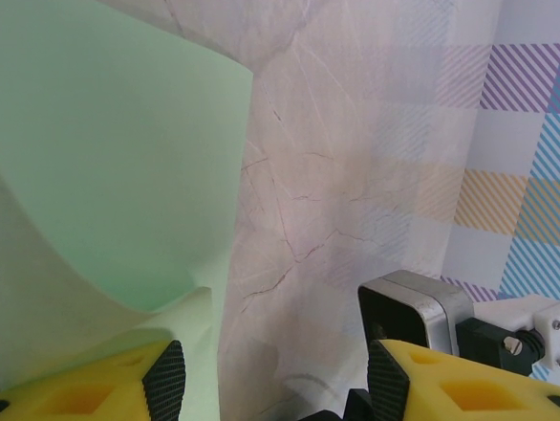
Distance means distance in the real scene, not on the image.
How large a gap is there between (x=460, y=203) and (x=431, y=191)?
0.882 ft

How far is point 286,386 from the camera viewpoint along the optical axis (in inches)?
6.67

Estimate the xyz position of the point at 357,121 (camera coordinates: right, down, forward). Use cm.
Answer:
(3.5, -4.1, 17.2)

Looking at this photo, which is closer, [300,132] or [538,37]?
[300,132]

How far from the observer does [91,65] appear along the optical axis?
0.067 metres

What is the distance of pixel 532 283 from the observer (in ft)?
1.778

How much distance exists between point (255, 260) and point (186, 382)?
4.3cm

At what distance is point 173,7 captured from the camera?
79mm

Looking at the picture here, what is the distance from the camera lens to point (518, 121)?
1.737 feet

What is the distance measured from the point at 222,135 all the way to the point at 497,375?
0.081 metres

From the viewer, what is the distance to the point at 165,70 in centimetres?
8.0

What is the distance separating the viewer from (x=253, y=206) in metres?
0.119

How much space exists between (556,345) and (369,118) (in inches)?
4.66

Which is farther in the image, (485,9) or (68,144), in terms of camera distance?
(485,9)

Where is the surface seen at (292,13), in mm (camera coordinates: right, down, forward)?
(4, -60, 114)

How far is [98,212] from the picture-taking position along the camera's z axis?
0.074 m

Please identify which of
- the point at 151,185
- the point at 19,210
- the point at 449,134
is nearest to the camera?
the point at 19,210

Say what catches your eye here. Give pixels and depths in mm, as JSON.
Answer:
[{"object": "curved sheet", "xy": [105, 159], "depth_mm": 73}]
